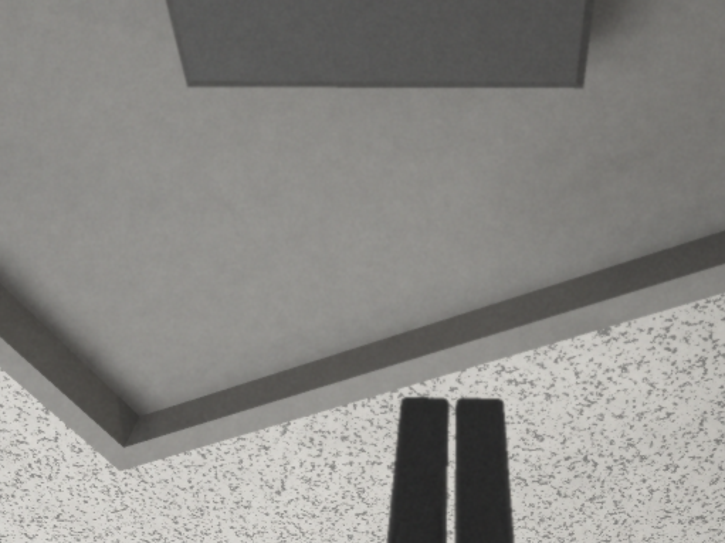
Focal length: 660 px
Operator: Determine which is closer to the fingertips between the tray seen at (419, 199) and the spot at pixel (20, 519).
Robot: The tray seen at (419, 199).
Operator: Tell me the gap between the fingertips and the spot at pixel (51, 95).
Robot: 8.3 cm.
Operator: Along the tool's pointing axis, how far past the tip is the block seen at (380, 4)?
Robot: 2.0 cm.
Operator: What's the depth of the spot at pixel (432, 185) in this frame?
Robot: 11.6 cm.
Operator: Measure the sideways offset of the block seen at (380, 4) from the jaws.
Robot: 0.9 cm to the left.
